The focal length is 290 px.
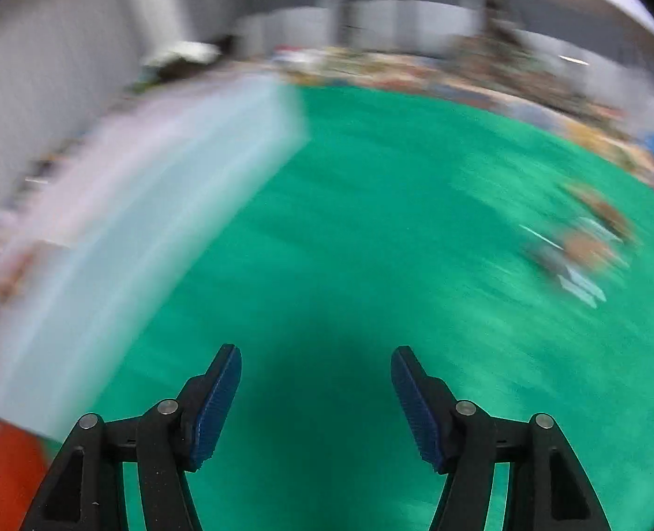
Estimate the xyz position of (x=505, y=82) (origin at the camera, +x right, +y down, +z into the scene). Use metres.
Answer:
(0.568, -0.577, 0.640)

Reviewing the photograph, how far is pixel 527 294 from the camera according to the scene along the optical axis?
18.9 centimetres

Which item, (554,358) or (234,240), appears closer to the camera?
(554,358)

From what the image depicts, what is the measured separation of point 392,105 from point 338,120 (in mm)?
104

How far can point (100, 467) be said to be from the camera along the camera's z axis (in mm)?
42

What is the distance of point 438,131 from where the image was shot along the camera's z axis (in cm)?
34.7

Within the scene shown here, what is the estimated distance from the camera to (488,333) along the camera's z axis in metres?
0.178

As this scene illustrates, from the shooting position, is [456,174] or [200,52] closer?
[456,174]

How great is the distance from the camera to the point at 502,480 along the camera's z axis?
0.376 ft

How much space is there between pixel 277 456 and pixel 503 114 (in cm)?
81.5

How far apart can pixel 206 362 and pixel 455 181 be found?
0.958 ft

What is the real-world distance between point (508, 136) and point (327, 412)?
1.395 feet

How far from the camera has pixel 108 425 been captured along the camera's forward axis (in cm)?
5.9

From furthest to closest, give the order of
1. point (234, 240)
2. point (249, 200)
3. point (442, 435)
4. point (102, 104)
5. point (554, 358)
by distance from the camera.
point (102, 104) → point (249, 200) → point (234, 240) → point (554, 358) → point (442, 435)

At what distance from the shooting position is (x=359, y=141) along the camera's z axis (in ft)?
1.138

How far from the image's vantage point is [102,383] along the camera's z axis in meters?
0.185

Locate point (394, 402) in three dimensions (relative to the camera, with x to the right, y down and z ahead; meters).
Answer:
(0.043, 0.085, 0.161)

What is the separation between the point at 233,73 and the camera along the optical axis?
3.479ft

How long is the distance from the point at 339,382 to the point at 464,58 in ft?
3.485

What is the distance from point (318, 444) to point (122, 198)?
0.245 metres

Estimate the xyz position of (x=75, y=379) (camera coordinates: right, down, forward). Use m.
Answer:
(-0.234, 0.105, 0.175)

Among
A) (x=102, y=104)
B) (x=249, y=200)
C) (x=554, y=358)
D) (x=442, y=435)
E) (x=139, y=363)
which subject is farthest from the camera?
(x=102, y=104)

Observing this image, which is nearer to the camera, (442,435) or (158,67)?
(442,435)
